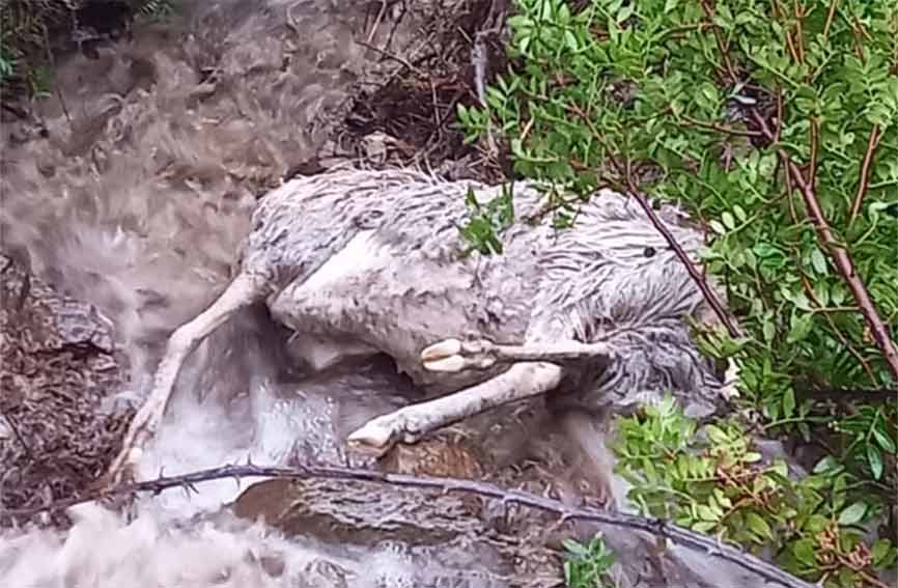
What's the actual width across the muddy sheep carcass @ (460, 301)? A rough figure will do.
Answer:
41 centimetres
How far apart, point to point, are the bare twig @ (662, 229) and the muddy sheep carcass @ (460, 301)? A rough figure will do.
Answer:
54 centimetres
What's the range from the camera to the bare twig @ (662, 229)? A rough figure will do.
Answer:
362 centimetres
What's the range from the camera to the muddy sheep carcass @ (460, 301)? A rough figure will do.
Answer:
405 centimetres
